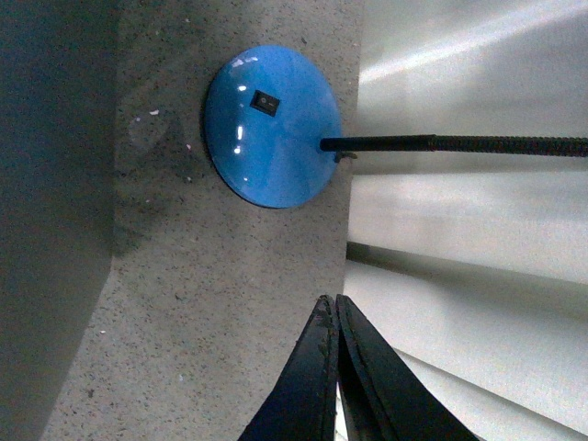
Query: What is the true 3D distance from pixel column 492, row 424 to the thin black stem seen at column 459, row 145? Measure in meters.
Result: 0.202 m
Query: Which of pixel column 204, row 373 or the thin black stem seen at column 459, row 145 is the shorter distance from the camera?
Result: the thin black stem seen at column 459, row 145
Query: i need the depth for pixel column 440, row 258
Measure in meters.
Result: 0.319 m
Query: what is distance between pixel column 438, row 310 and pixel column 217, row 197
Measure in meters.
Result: 0.210 m
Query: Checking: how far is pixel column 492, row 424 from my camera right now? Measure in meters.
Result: 0.262 m
